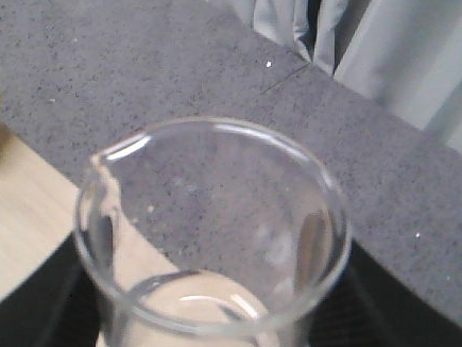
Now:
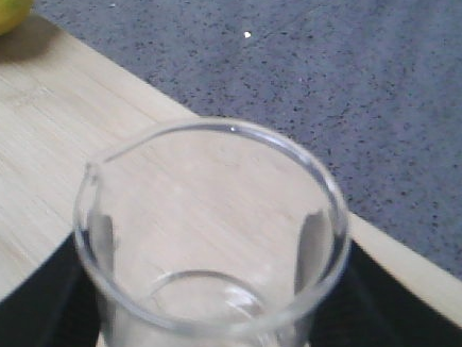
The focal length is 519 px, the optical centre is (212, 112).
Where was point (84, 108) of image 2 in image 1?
[34, 216]
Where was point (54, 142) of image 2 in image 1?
[9, 249]
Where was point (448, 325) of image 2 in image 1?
on the gripper
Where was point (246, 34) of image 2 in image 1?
hidden
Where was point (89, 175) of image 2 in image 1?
moved
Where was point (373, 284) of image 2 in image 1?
on the gripper
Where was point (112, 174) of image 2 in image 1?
moved
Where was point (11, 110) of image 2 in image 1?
out of view
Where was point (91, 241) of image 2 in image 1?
on the gripper
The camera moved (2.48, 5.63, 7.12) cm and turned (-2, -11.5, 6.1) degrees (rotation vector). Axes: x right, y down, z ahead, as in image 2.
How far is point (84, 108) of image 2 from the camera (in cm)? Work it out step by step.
In image 1: (34, 216)
Lens distortion: small
Corrected for the turn = (34, 216) rotated by (2, 11.5, -6.1) degrees = (155, 205)
Parallax in y = 205 - 108 = 97 px
Pixels from centre = 205 - 112 = 93 px
Depth = (focal length × move down - pixels from centre × move ahead) / parallax = (519 × 5.63 - 93 × 7.12) / 97 = (2921.97 - 662.16) / 97 = 2259.81 / 97 = 23.3 cm
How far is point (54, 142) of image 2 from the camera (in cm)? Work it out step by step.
In image 1: (9, 249)
Lens distortion: small
Corrected for the turn = (9, 249) rotated by (2, 11.5, -6.1) degrees = (136, 237)
Parallax in y = 237 - 142 = 95 px
Pixels from centre = 237 - 112 = 125 px
Depth = (focal length × move down - pixels from centre × move ahead) / parallax = (519 × 5.63 - 125 × 7.12) / 95 = (2921.97 - 890) / 95 = 2031.97 / 95 = 21.4 cm
